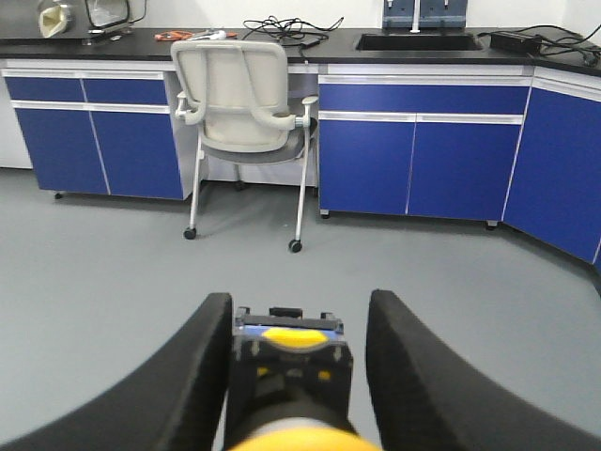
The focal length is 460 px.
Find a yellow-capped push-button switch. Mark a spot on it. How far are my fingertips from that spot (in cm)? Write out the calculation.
Where the fingertips would meet: pixel (301, 326), depth ≈ 12.0 cm
Yellow-capped push-button switch: pixel (297, 338), depth ≈ 9.9 cm
Forward = object depth - fingertip depth = 9.9 - 12.0 = -2.1 cm
Right of the fingertips ≈ -0.1 cm
Down from the fingertips ≈ -0.3 cm
Total distance = sqrt(forward^2 + right^2 + down^2) = sqrt((-2.1)^2 + (-0.1)^2 + (-0.3)^2) = 2.1 cm
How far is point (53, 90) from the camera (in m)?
2.08
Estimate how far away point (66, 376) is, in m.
1.41
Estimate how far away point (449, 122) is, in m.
1.84
